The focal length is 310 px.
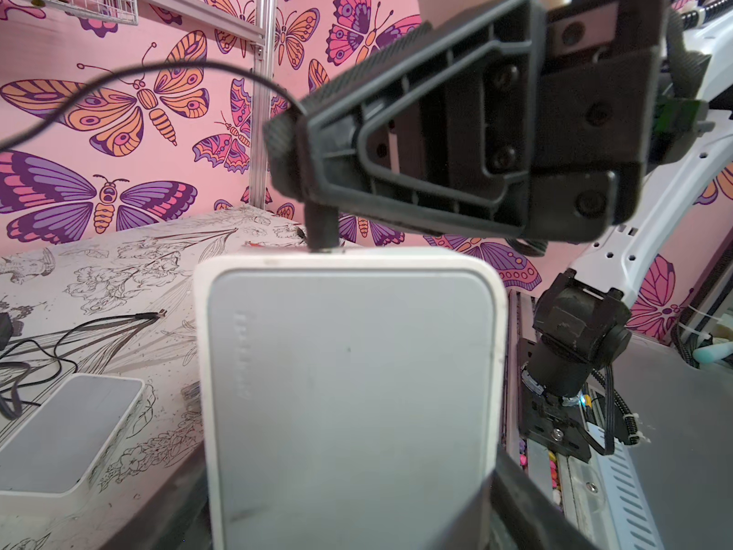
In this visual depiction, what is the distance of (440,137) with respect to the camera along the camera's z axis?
0.106 meters

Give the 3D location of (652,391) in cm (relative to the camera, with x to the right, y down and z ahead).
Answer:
(42.4, 16.2, 49.3)

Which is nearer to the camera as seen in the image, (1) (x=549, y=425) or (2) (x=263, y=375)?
(2) (x=263, y=375)

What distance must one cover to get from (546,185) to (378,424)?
0.084 metres

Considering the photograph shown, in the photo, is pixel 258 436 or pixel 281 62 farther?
pixel 281 62

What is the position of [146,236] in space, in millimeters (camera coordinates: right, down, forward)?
(-438, -72, 586)

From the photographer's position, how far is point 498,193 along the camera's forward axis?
0.097 meters

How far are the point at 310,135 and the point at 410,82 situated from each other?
33mm

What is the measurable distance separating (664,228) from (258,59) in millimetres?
867

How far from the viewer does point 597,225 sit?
0.314ft

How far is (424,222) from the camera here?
3.40 inches

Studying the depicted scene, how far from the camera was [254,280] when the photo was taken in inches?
2.52

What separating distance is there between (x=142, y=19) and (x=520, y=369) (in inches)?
33.07

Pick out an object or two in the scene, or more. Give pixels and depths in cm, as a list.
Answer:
- black plug [323, 228]: 7.4 cm

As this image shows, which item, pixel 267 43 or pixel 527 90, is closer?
pixel 527 90

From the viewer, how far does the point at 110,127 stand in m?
0.530

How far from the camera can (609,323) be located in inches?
13.76

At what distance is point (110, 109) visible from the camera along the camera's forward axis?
0.521 meters
